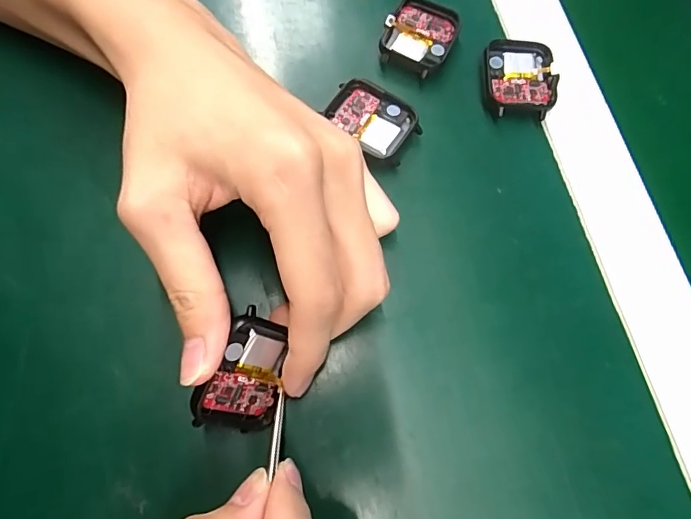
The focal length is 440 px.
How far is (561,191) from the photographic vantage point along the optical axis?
0.227 meters

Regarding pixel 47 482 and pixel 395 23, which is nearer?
pixel 47 482

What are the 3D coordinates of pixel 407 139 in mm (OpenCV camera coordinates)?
(32, -61, 225)

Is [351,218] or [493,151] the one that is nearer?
[351,218]

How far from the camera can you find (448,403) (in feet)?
0.631

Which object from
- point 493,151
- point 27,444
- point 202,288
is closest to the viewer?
point 202,288

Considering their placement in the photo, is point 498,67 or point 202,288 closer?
point 202,288

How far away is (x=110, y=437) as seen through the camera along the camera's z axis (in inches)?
7.17

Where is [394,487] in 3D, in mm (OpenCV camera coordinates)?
(20, 93, 179)

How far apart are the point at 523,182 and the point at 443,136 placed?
47mm

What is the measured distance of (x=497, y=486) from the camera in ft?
0.601

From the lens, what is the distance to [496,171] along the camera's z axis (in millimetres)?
227

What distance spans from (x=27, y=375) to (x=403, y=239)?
176mm

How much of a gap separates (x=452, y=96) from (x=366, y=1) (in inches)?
3.29

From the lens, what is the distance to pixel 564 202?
0.225m

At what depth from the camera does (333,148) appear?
0.511 ft

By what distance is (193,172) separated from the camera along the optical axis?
156mm

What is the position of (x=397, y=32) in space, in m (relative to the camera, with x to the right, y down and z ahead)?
(0.029, -0.125, 0.244)

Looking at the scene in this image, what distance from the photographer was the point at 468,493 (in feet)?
0.595

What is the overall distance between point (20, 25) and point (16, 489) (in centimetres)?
21.2

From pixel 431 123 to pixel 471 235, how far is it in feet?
0.207

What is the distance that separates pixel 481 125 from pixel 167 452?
0.710 ft

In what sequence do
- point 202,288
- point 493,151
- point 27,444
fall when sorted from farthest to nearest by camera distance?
point 493,151 > point 27,444 > point 202,288
